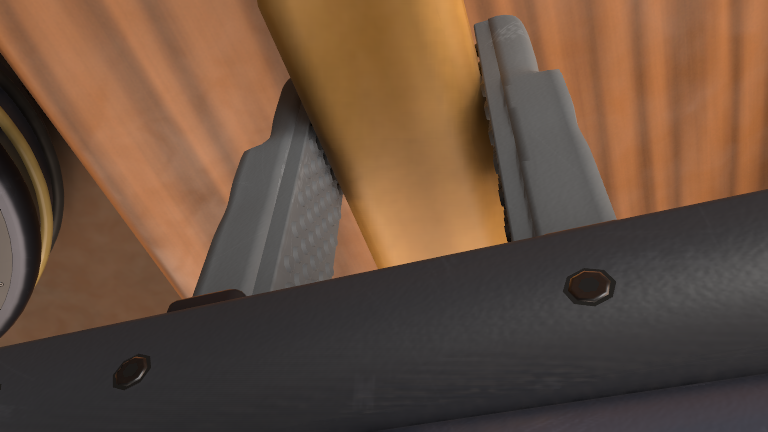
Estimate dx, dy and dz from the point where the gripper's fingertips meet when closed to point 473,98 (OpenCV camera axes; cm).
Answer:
(1.1, 1.0, -3.1)

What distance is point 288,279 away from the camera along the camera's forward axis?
10.3 cm

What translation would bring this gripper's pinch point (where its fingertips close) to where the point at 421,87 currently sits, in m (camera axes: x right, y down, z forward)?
(0.001, 0.008, -0.036)

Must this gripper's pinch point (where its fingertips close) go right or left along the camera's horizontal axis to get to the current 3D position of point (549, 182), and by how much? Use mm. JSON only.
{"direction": "right", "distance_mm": 18}

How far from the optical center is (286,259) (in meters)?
0.103

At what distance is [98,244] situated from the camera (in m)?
1.193

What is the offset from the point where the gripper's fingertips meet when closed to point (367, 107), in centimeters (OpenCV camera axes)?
(-0.9, 1.2, -3.3)

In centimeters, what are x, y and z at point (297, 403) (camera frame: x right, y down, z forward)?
(-0.8, 1.8, 6.1)

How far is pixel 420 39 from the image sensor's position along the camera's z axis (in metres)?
0.111

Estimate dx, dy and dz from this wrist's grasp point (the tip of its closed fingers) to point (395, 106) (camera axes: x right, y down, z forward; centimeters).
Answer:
(-0.4, 1.1, -3.3)

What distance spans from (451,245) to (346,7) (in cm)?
5.8

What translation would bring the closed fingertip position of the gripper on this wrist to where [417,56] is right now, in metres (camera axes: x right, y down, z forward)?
(0.000, 0.004, -0.040)

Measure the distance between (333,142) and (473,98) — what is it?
29 mm

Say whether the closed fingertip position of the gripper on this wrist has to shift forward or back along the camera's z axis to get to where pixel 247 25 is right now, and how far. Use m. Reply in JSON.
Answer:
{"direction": "forward", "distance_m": 0.261}

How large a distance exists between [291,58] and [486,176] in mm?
46

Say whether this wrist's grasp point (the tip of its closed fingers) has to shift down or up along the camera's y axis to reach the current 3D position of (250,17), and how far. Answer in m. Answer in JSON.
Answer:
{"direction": "up", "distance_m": 0.096}

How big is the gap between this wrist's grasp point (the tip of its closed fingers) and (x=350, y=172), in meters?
0.034

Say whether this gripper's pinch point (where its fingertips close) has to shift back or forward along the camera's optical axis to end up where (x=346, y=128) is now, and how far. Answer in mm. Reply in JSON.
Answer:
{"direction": "back", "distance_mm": 29}

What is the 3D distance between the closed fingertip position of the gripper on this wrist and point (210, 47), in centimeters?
30.0

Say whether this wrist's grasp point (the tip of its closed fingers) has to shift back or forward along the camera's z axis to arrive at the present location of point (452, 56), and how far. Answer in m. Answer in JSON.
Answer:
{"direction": "back", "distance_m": 0.038}
